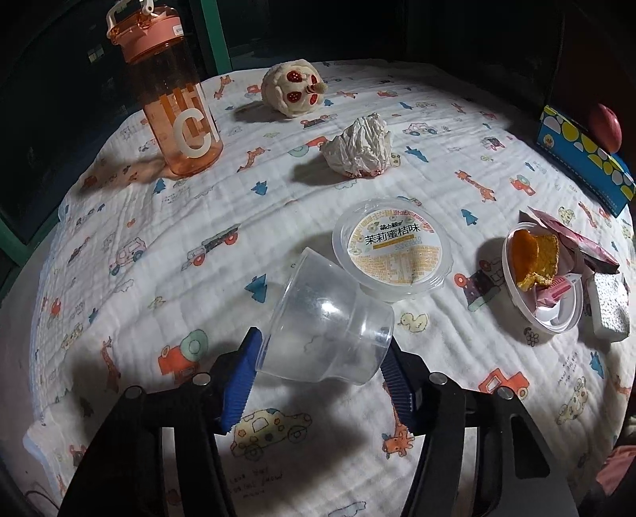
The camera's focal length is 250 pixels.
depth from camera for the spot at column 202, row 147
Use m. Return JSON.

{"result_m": 0.226}

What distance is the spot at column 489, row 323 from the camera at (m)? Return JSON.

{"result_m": 0.131}

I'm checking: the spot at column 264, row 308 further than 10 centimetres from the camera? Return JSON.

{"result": true}

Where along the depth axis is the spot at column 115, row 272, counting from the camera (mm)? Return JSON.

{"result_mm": 181}

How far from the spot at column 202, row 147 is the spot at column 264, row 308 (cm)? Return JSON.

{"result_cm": 20.0}

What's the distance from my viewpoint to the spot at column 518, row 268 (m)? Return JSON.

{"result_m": 0.129}

